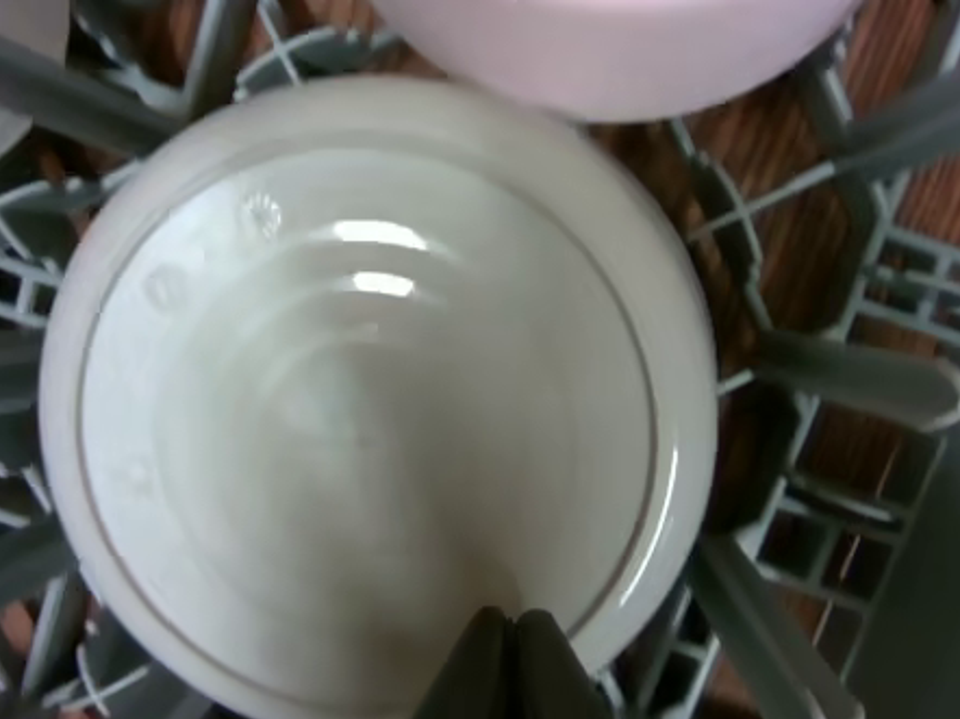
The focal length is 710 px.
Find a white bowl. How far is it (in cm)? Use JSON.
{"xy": [344, 392], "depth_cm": 10.4}
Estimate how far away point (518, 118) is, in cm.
10.0
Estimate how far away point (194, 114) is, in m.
0.168
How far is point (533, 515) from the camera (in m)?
0.104
